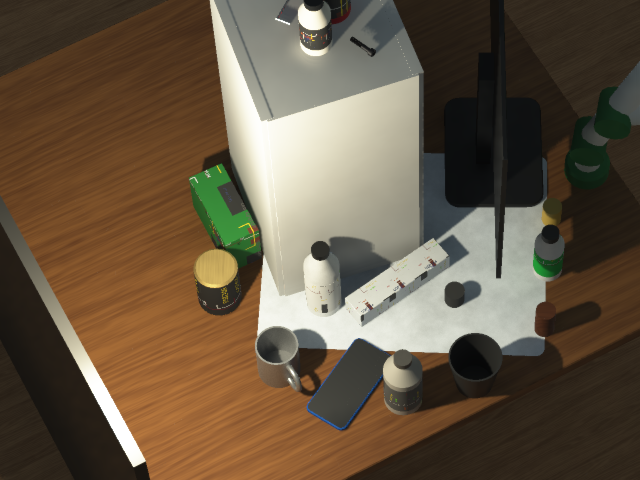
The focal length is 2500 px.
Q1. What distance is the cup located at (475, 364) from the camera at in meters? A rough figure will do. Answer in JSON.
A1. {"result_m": 4.2}

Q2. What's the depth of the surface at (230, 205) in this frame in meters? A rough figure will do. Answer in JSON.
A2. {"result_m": 4.2}

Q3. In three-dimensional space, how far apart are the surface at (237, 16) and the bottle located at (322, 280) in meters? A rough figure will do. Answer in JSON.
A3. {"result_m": 0.5}

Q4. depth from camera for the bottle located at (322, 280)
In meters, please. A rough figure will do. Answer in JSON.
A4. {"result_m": 4.1}

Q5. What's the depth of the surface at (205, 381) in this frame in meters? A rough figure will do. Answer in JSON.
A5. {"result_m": 4.2}

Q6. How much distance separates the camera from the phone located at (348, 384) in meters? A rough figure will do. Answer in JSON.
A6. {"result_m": 4.2}

